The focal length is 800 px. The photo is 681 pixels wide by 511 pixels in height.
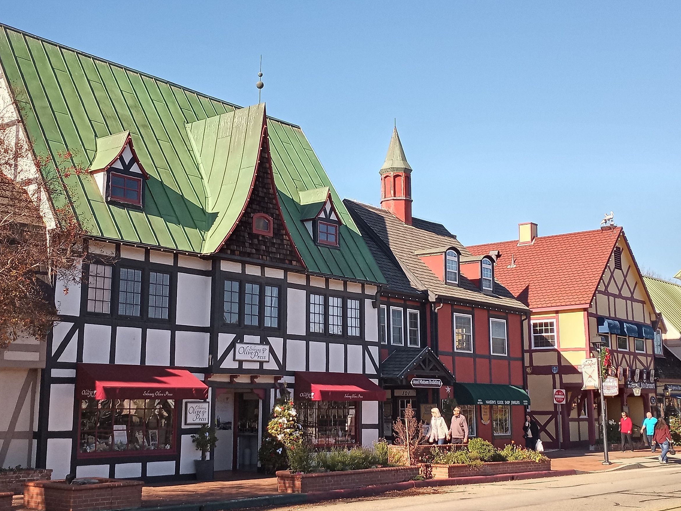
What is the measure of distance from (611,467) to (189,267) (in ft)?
54.4

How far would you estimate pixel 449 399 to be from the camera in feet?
100

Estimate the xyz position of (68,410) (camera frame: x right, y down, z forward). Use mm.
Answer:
(-6636, 3770, 19402)

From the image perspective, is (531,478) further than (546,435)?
No

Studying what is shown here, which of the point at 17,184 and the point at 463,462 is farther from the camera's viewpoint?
the point at 463,462

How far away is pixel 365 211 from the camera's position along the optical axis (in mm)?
35673

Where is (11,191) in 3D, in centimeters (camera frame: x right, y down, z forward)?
(-672, -132, 1624)

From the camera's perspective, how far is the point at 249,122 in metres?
25.8

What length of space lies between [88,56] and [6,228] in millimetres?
12250

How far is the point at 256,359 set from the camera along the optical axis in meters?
23.5

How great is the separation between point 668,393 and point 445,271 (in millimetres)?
20631

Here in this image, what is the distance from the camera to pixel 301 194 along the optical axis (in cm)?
2882

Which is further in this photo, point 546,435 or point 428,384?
point 546,435

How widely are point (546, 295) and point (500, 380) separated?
23.9 feet

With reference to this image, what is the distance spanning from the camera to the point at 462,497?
1874 centimetres

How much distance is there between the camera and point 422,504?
17.3 meters

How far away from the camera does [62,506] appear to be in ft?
47.7

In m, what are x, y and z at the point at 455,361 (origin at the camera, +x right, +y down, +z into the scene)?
(4.71, 4.32, 32.62)

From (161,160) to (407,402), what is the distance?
1354cm

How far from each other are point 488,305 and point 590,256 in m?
9.85

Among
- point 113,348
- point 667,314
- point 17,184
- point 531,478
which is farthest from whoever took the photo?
point 667,314

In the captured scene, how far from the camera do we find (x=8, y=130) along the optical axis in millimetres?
21497

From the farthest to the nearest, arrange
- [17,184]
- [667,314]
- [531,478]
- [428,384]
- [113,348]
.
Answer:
1. [667,314]
2. [428,384]
3. [531,478]
4. [113,348]
5. [17,184]
